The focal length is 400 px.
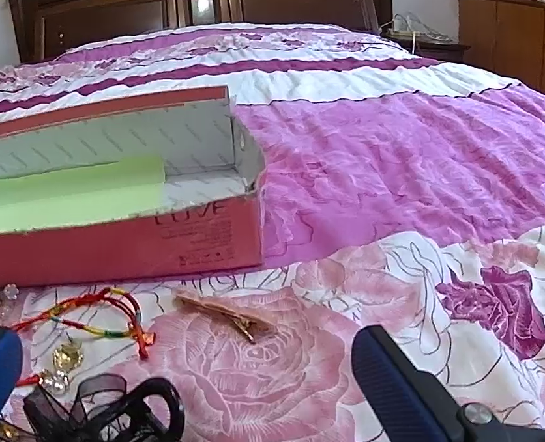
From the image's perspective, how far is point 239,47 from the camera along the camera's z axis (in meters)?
1.197

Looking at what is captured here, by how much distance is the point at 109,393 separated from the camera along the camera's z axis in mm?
163

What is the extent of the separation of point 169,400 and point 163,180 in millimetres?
268

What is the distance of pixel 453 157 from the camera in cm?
42.1

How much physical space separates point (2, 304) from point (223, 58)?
98.6cm

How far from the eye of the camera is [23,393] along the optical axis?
0.160 meters

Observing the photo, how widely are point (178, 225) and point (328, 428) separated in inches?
5.50

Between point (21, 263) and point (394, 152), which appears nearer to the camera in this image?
point (21, 263)

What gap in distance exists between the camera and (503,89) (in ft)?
2.347

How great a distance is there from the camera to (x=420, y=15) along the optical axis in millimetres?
1954

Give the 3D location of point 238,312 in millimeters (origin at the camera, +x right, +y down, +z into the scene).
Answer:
(-17, 50, 215)

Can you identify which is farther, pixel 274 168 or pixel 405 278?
pixel 274 168

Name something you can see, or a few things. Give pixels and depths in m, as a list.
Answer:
- flowered quilt (445, 168): 0.389 m
- gold hair clip (229, 312): 0.214 m

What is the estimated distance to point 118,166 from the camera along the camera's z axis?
366mm

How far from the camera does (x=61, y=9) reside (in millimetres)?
1585

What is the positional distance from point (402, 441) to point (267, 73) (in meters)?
0.866

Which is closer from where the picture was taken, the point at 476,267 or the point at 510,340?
the point at 510,340

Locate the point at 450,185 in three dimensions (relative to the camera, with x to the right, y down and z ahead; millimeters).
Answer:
(175, -33, 362)
